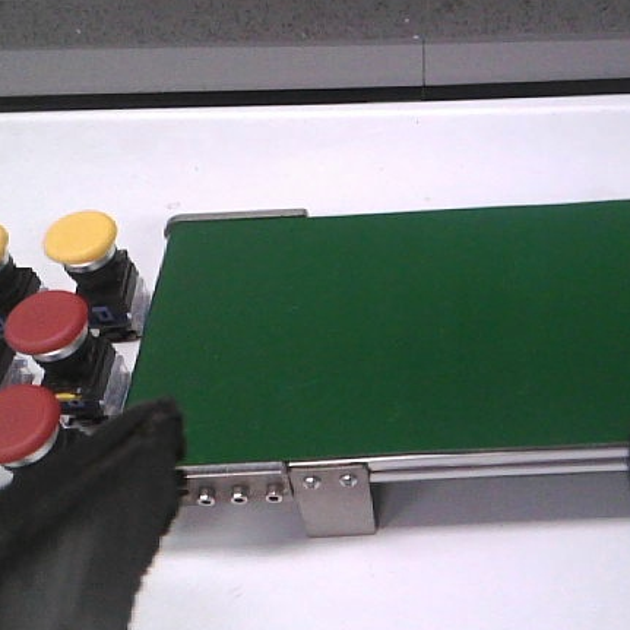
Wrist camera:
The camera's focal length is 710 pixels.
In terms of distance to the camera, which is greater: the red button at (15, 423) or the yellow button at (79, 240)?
The yellow button
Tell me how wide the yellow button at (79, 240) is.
3.7cm
